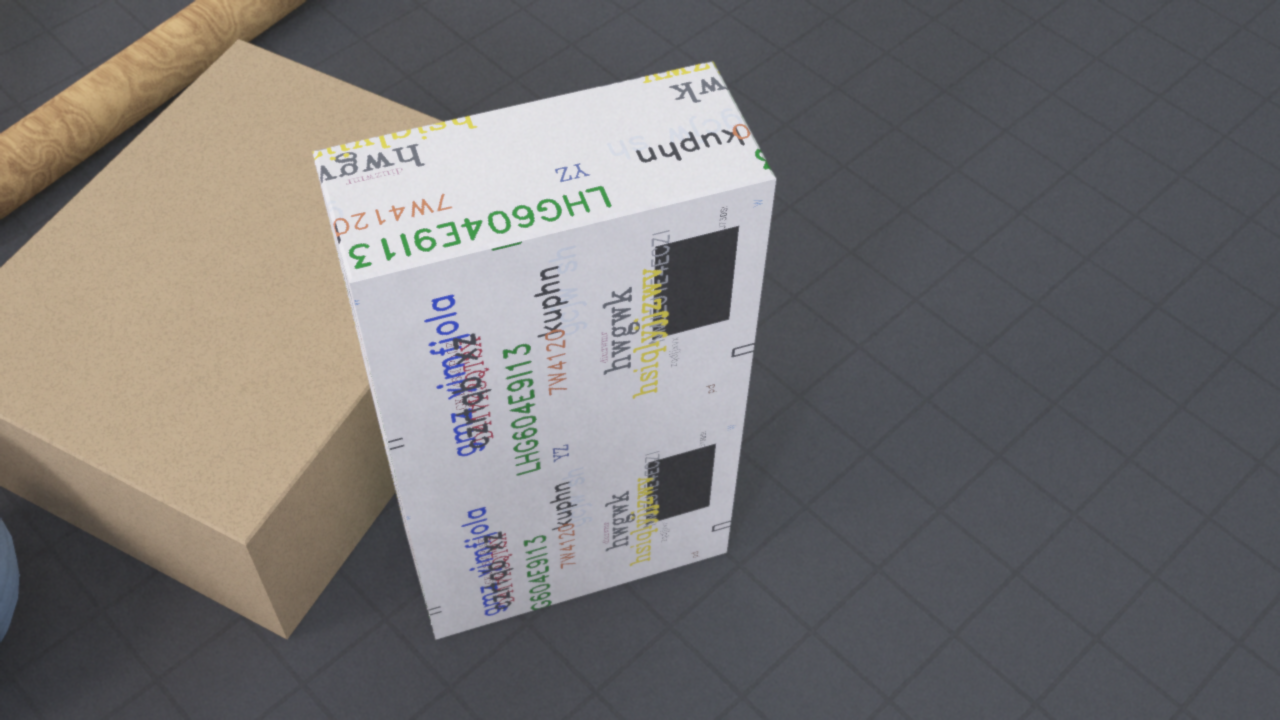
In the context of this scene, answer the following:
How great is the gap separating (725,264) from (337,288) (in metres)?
0.156

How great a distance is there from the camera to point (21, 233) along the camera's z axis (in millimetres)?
532

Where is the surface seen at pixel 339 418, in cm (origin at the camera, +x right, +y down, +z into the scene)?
(-8.7, 1.7, 41.2)

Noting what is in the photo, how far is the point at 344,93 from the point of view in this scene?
0.491 m

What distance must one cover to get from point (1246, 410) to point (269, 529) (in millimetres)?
331

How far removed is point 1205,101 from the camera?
0.583 metres

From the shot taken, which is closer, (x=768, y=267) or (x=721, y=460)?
(x=721, y=460)

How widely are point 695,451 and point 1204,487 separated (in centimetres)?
19.0

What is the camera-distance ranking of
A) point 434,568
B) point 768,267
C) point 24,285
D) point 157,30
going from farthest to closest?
point 157,30
point 768,267
point 24,285
point 434,568

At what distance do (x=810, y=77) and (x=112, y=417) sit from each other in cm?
31.6

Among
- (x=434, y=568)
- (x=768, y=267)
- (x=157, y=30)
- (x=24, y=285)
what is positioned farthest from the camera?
(x=157, y=30)

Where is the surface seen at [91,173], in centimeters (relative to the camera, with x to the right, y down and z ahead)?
(-21.4, -7.3, 55.1)

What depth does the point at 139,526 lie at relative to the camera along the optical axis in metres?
0.424

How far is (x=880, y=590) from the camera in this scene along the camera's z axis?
450 mm

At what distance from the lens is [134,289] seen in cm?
43.9

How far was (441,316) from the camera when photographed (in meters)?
0.314

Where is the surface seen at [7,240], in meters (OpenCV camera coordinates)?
(-0.237, -0.045, 0.530)

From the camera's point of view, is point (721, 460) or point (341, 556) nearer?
point (721, 460)

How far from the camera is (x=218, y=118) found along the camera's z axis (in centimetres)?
48.3

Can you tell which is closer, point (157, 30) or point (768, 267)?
point (768, 267)

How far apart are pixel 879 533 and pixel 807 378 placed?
6.5cm

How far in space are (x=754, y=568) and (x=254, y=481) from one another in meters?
0.159

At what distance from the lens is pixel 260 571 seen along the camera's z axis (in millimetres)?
402
